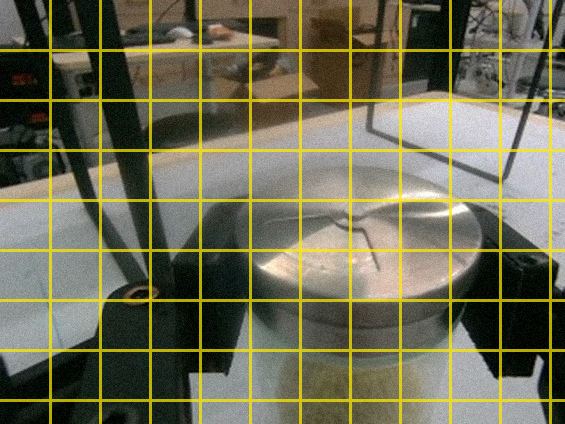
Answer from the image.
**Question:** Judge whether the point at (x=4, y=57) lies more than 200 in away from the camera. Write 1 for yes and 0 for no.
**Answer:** 0

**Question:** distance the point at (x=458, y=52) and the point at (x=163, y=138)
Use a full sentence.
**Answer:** In the real scene, the point at (x=458, y=52) and the point at (x=163, y=138) are separated by 43.0 in, point to point.

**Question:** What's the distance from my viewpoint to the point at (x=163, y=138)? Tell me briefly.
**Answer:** The point at (x=163, y=138) sits 44.8 in from the camera.

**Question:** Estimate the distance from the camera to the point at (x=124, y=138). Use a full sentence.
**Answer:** The estimated depth of the point at (x=124, y=138) from the camera is 5.9 in.

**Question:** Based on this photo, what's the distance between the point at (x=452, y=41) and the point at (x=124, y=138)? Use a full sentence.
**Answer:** Measured point to point, the point at (x=452, y=41) and the point at (x=124, y=138) are 58.7 in apart.

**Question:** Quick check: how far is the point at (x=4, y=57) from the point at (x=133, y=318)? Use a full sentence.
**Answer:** The direct distance between the point at (x=4, y=57) and the point at (x=133, y=318) works out to 109.1 in.

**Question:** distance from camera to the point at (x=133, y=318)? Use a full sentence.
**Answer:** The z-distance from the camera to the point at (x=133, y=318) is 2.6 in.

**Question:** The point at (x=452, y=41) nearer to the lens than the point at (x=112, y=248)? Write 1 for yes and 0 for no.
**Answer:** 0

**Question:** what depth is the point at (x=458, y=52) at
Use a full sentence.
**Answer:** The point at (x=458, y=52) has a depth from the camera of 54.2 in.

